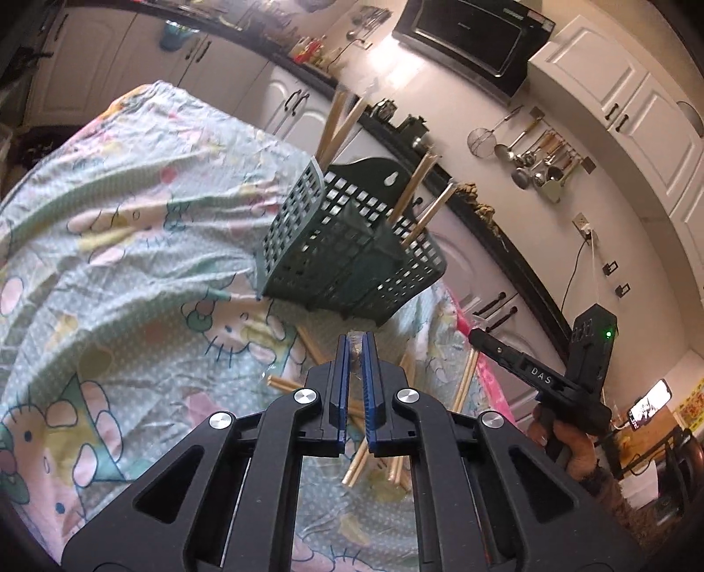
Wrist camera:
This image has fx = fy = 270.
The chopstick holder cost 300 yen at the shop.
(1) How far is the basket at pixel (347, 247) away from point (421, 174), in cm? Round it.
Solution: 13
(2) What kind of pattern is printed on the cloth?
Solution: It has cartoon cat characters on a pale blue, dotted background.
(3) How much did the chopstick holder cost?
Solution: 300 yen
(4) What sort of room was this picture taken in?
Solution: It was taken in a kitchen with white cabinets and a dark countertop.
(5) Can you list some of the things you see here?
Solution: Chopsticks, a mesh holder, a patterned cloth, hanging utensils, cabinets, and black grippers
